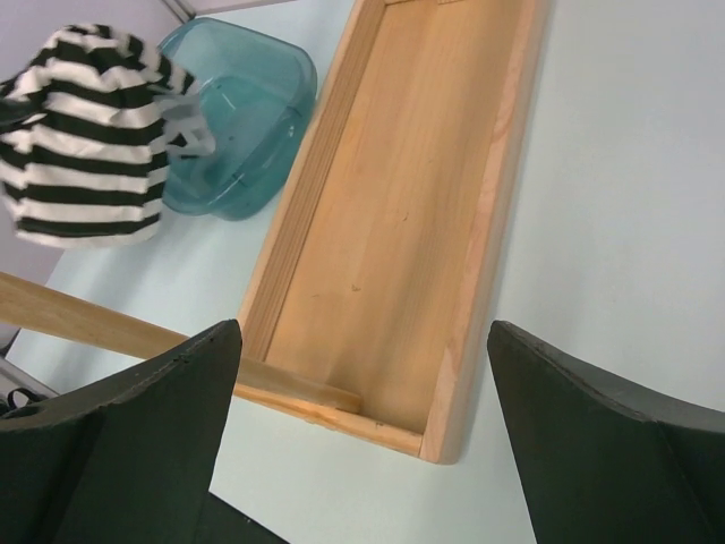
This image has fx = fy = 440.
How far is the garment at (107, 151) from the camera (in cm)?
44.0
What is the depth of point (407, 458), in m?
0.383
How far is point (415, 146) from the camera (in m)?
0.502
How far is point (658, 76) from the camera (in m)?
0.415
